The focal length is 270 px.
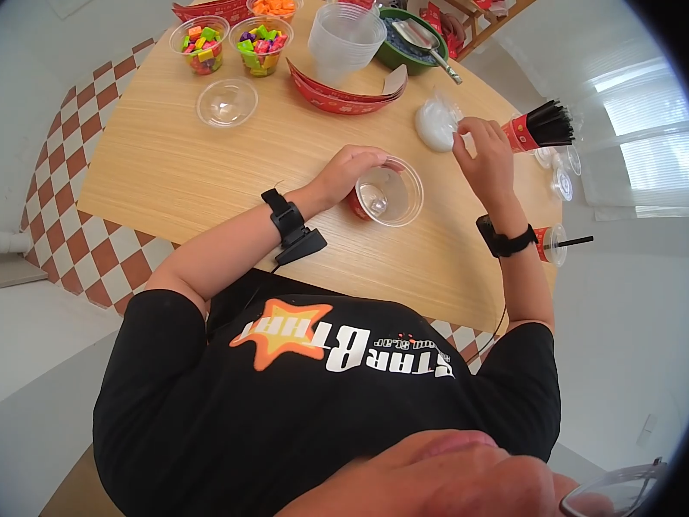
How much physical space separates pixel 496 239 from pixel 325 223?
26.6 centimetres

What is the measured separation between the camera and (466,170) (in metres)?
0.324

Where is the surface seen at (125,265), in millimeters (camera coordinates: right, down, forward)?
(-972, 26, 890)

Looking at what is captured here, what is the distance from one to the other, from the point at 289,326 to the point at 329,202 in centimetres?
16.9

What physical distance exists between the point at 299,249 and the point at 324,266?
0.209ft

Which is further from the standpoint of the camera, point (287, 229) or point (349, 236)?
point (349, 236)

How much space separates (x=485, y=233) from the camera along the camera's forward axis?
15.38 inches

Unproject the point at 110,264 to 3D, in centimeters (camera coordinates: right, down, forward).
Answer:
(-106.2, 2.0, 86.4)

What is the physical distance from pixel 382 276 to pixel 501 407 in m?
0.283

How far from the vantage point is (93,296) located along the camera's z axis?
2.803 ft

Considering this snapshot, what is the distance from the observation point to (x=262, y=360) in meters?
0.204

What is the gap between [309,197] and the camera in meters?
0.328

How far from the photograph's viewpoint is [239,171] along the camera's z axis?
0.359 metres

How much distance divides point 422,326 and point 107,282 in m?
1.315

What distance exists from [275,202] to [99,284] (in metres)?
1.219

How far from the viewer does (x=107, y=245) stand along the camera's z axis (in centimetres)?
86.1

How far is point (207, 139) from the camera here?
339mm

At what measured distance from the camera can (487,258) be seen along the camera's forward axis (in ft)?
1.659

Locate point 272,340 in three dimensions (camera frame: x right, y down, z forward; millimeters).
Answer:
(-63, 73, 222)
